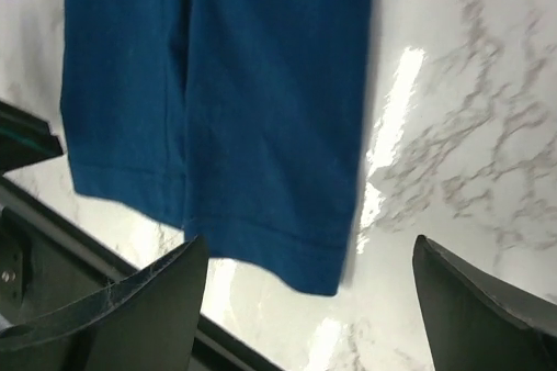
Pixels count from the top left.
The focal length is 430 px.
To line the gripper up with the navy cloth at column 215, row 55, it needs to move 5 cm to the left.
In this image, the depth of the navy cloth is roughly 21 cm.
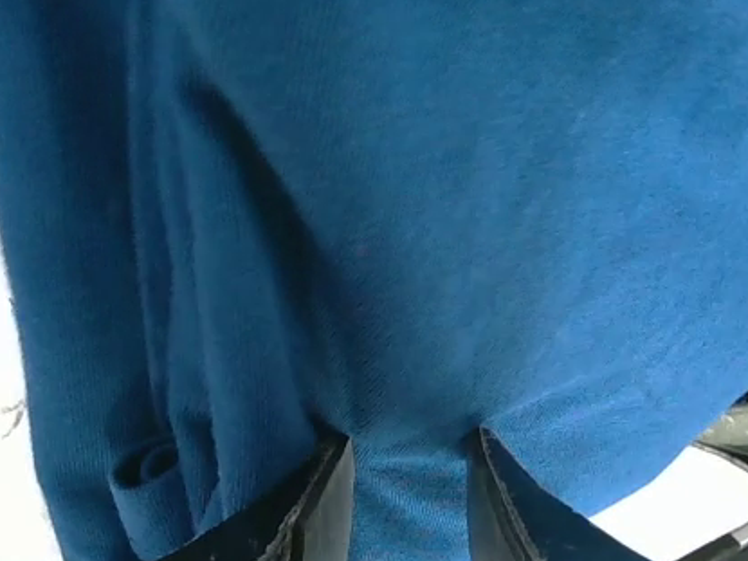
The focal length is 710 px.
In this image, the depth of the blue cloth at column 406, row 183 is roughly 11 cm.
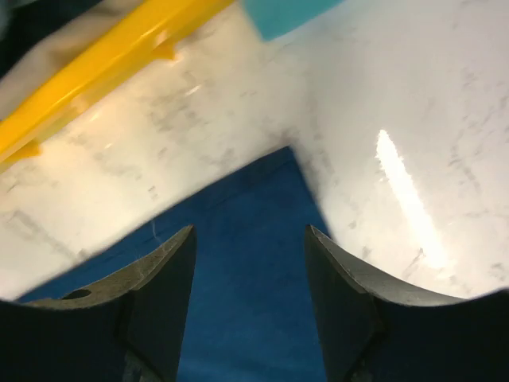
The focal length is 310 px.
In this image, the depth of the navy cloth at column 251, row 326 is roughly 23 cm.
